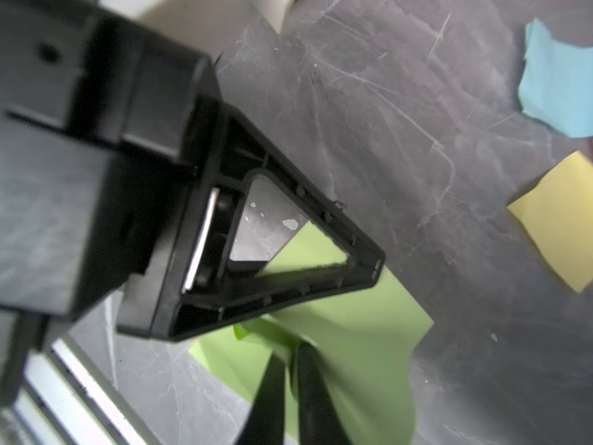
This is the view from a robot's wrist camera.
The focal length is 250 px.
Which horizontal direction in the camera image points from the green page at 364,328 toward the blue page at 562,85: right or left?
Answer: right
Does the green page at 364,328 fall short of being as far from the camera as the blue page at 562,85?
Answer: yes
In standard image pixel coordinates, would the check x(the green page at 364,328) < x(the blue page at 562,85) pass?
Answer: yes
Moving straight at a fixed speed, which of the blue page at 562,85 or the green page at 364,328 would take the camera fewer seconds to touch?
Answer: the green page
